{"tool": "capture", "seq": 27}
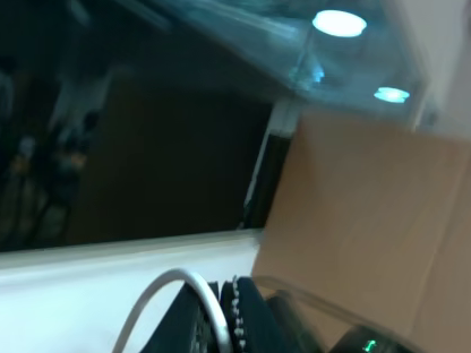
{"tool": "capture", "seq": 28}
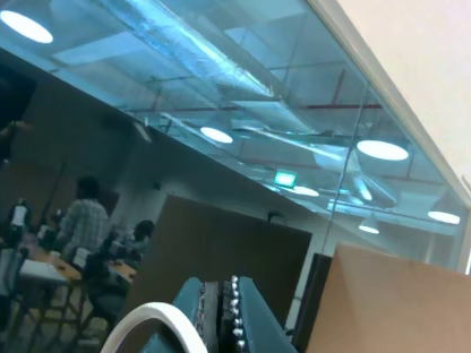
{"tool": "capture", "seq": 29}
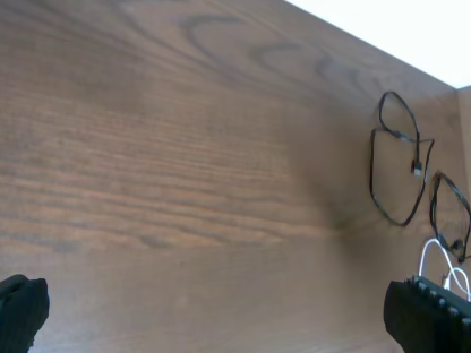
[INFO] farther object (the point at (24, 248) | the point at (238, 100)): The point at (238, 100).
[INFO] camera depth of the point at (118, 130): 35.5 centimetres.
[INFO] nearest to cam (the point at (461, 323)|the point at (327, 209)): The point at (461, 323).
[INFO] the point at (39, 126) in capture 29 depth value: 30.8 centimetres.
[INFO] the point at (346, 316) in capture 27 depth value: 91.8 centimetres.
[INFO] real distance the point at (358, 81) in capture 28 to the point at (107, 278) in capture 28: 96.2 centimetres.
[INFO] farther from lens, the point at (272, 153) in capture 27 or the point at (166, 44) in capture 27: The point at (272, 153) in capture 27.
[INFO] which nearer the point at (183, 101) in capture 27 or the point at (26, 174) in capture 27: The point at (26, 174) in capture 27.
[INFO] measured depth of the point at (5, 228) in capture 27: 50.9 centimetres.
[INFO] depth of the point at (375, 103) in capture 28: 129.7 centimetres.
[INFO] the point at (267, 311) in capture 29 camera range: 45.4 centimetres.
